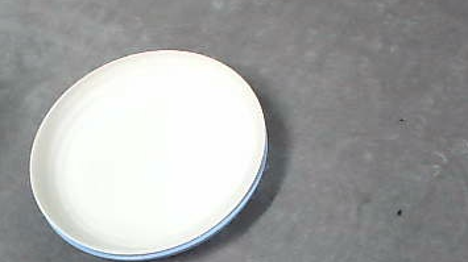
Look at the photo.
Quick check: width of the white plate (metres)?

Approx. 0.201 m.

